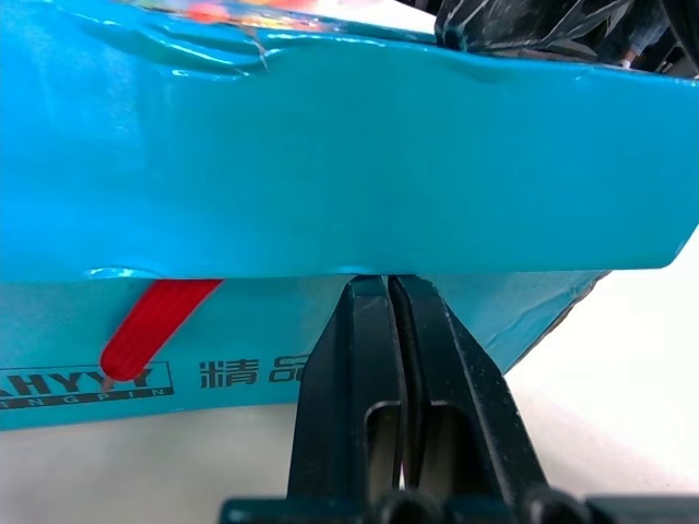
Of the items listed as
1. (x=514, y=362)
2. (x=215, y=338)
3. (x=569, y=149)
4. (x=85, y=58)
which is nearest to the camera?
(x=85, y=58)

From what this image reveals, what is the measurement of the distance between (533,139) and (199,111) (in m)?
0.058

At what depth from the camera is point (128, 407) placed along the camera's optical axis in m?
0.128

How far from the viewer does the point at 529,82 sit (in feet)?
0.244

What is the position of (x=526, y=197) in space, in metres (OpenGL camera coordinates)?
(0.035, 0.013, -0.086)

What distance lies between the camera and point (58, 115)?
6.2cm

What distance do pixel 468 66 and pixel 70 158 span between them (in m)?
0.064

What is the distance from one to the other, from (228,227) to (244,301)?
1.08 inches

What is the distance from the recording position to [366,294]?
7.9cm

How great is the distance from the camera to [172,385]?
12.3 centimetres

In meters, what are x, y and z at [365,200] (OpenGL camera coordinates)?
(0.003, 0.011, -0.078)

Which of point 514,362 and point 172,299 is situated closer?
point 172,299

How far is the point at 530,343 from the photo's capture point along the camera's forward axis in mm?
153

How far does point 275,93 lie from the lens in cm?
6.6

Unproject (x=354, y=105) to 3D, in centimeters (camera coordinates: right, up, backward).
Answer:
(0.1, 2.5, -6.9)

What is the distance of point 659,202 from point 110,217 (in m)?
0.108

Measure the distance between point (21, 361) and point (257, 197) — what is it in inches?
3.07

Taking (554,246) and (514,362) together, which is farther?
(514,362)

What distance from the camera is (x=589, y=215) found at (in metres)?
0.090

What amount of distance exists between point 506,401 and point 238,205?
52 millimetres

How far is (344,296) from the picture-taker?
0.081 metres

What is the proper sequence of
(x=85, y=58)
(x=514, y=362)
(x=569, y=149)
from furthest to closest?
1. (x=514, y=362)
2. (x=569, y=149)
3. (x=85, y=58)
